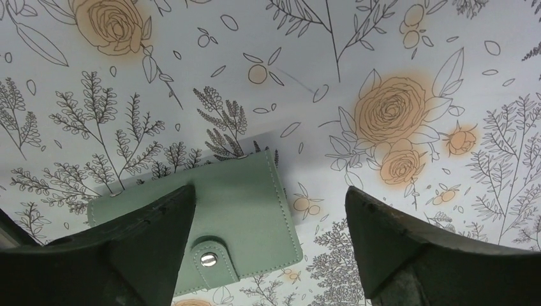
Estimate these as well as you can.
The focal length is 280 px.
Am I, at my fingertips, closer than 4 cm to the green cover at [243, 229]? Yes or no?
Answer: Yes
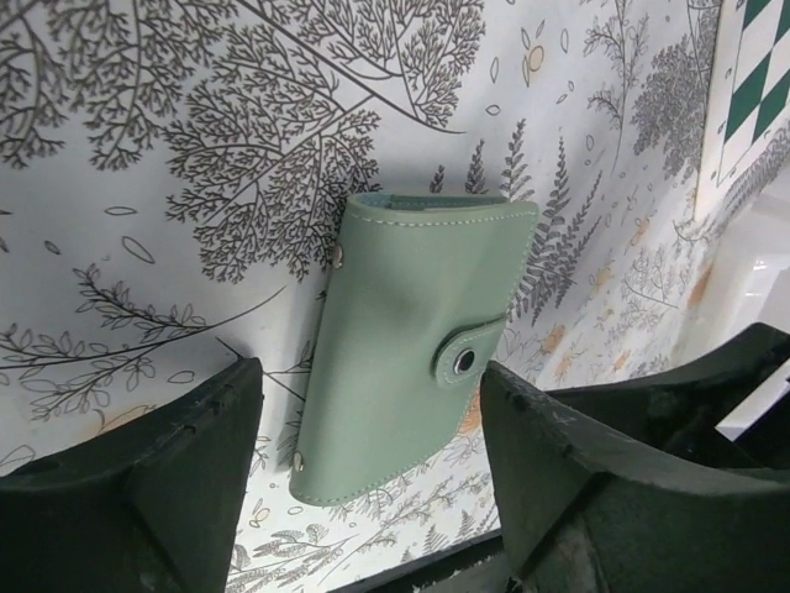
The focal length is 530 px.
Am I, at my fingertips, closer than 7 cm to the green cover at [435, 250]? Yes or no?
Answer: Yes
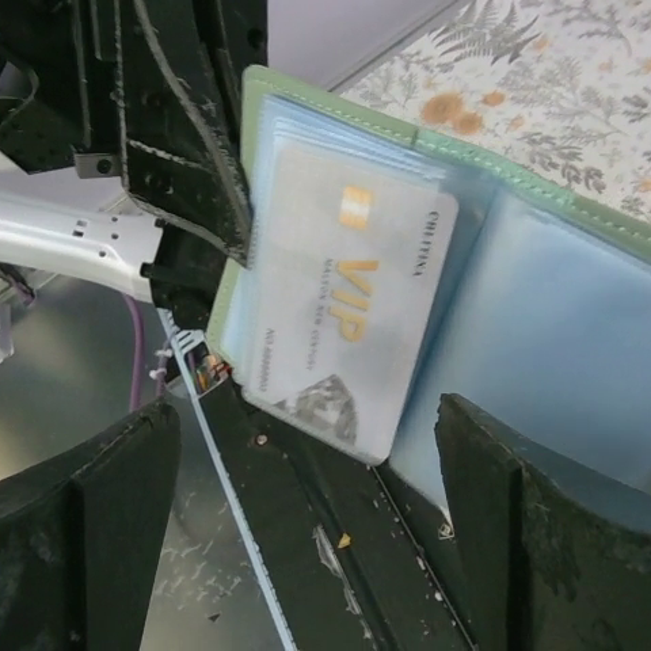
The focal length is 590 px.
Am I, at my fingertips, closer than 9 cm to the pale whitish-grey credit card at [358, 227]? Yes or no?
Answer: Yes
